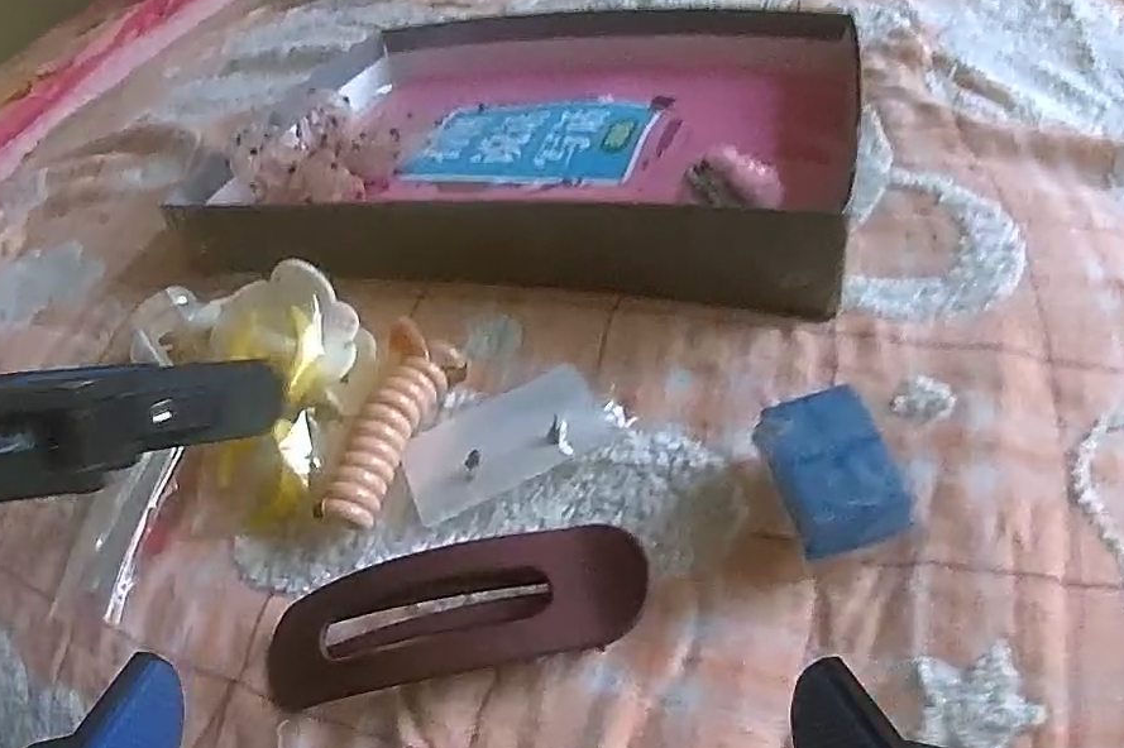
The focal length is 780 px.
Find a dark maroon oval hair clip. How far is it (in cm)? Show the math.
Pixel: (457, 617)
Opposite edges: (441, 547), (467, 672)
Span in pixels = √((467 − 441)² + (672 − 547)²) = 128 px
True span ≈ 3.2 cm
Depth = focal length × true span / span in pixels = 780 × 3.2 / 128 = 19.5 cm
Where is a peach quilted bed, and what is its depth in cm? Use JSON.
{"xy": [1063, 332], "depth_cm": 20.7}
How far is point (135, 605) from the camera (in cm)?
23.5
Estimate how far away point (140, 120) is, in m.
0.582
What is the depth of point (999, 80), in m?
0.327
